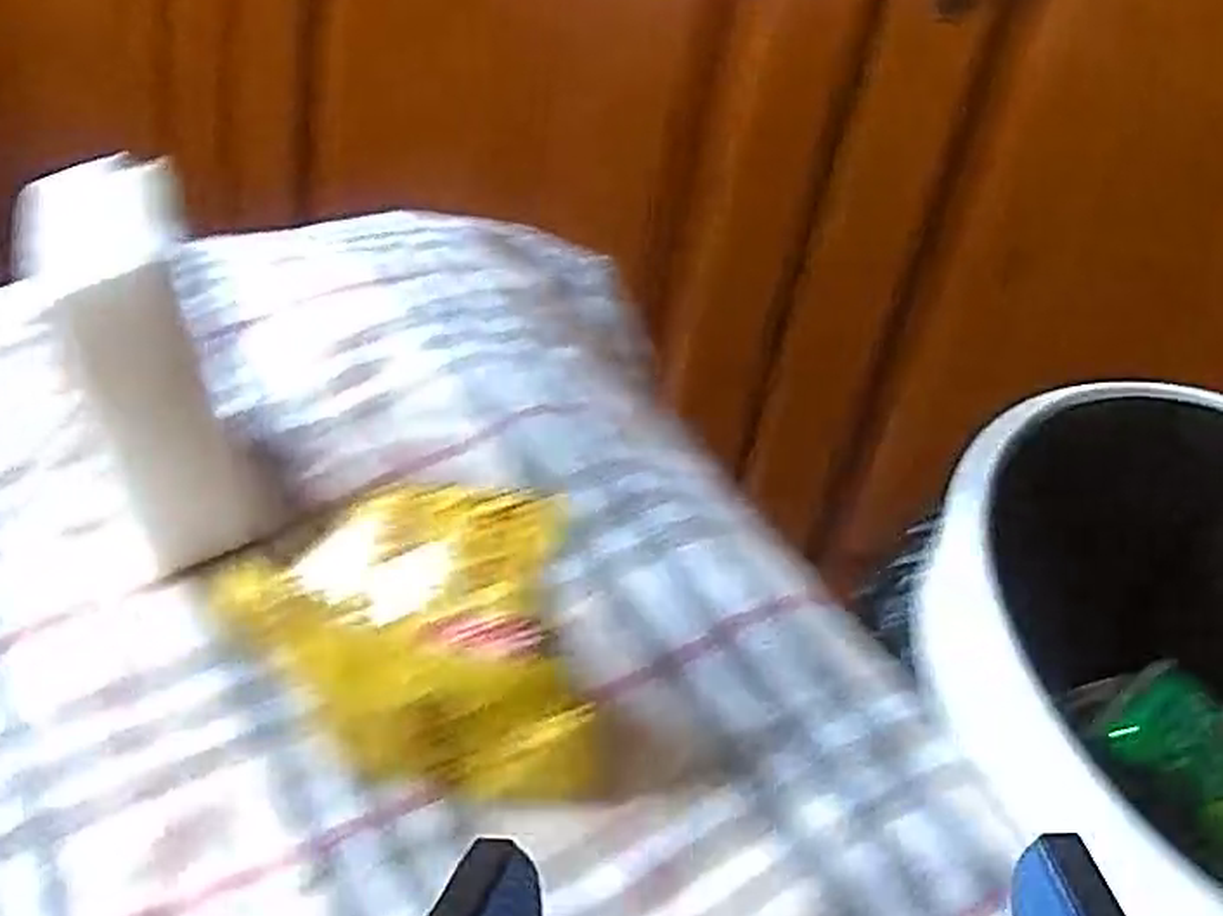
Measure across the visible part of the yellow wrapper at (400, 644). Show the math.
Physical span: about 5.1 cm
Opposite edges: (374, 494), (423, 775)
Apparent span = sqrt((423 - 374)^2 + (775 - 494)^2) = 285 px
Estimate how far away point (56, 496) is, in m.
0.217
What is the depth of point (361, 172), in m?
0.697
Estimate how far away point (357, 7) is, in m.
0.611
